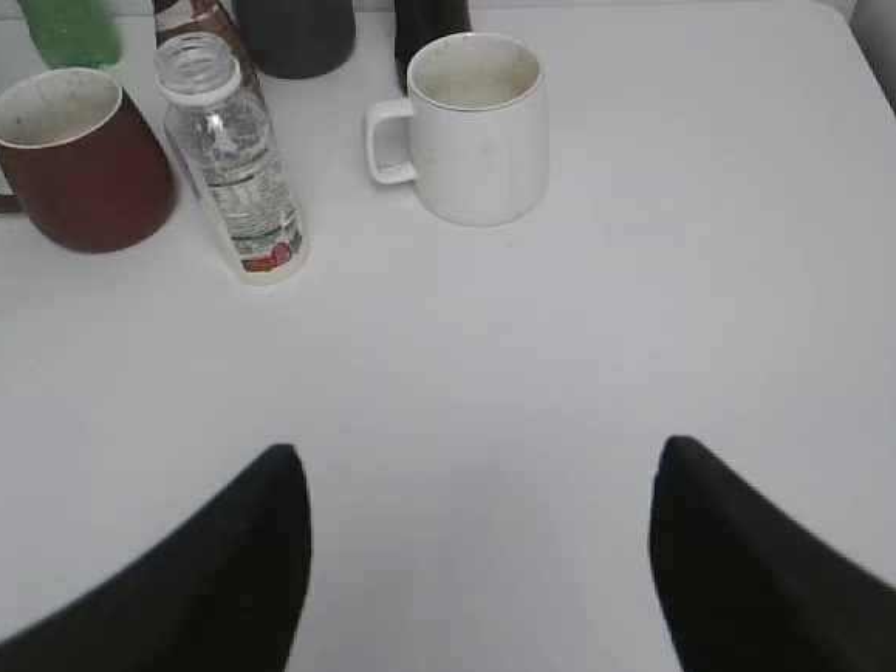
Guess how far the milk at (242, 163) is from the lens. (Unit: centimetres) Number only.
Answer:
39.3
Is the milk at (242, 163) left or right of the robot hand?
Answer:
left
